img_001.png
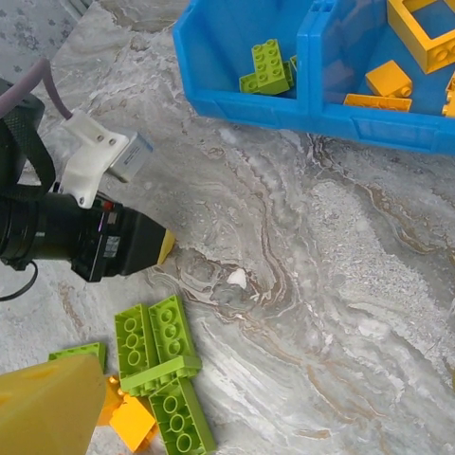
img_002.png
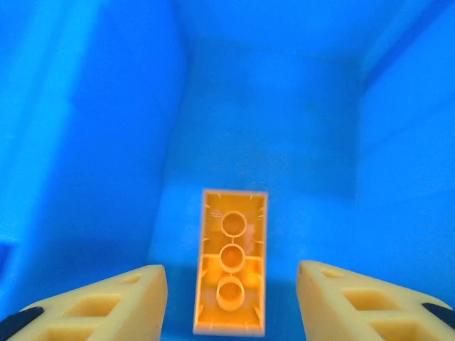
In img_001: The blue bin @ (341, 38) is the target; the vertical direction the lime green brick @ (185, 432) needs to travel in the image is up.
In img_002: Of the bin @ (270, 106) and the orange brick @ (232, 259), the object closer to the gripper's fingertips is the orange brick.
